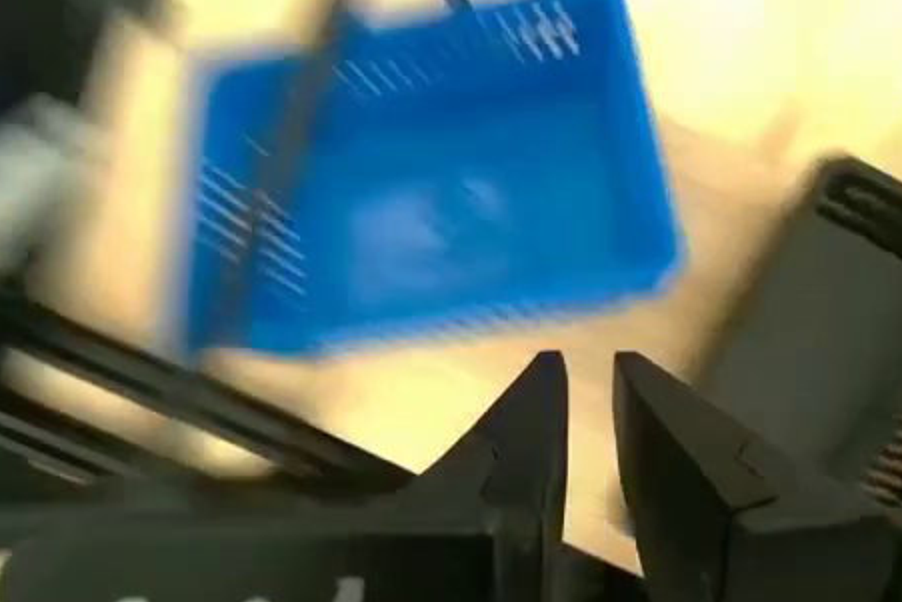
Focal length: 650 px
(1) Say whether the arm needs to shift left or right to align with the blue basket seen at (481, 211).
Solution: That's left.
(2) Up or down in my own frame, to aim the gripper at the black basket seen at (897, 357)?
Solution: It's down.
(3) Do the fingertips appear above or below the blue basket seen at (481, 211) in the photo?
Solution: In the photo, the fingertips are below the blue basket seen at (481, 211).
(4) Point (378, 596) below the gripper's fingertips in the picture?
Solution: Yes.
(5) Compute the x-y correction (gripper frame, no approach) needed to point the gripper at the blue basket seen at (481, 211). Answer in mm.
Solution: You'd move 36 millimetres to the left and 23 millimetres down.
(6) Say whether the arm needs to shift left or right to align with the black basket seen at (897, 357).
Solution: That's right.
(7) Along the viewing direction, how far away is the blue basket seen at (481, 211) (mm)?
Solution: That's 286 millimetres.
